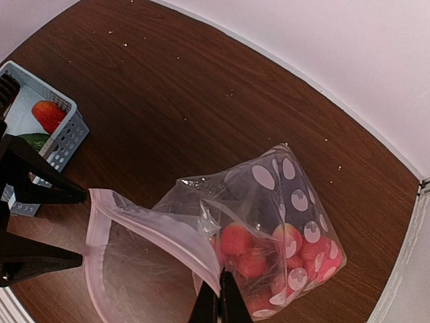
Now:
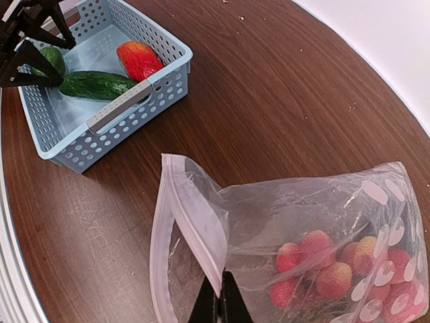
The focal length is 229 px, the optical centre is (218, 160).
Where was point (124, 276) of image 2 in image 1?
[82, 281]
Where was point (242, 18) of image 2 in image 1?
[125, 45]
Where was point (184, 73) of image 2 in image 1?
[78, 120]
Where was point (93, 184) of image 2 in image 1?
[43, 221]
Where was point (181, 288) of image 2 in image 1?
[121, 278]
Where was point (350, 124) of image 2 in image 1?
[228, 111]
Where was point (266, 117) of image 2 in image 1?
[151, 130]
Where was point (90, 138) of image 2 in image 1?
hidden
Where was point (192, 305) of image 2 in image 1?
[133, 289]
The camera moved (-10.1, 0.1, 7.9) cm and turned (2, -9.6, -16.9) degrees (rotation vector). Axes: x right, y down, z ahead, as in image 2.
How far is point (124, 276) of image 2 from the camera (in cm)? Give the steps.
Same point in image 1: (82, 281)
Lens distortion: too large to triangulate
Depth by eye ≈ 22.7 cm
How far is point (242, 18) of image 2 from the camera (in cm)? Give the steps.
Same point in image 1: (125, 45)
Lens distortion: too large to triangulate
Depth by eye ≈ 40.0 cm
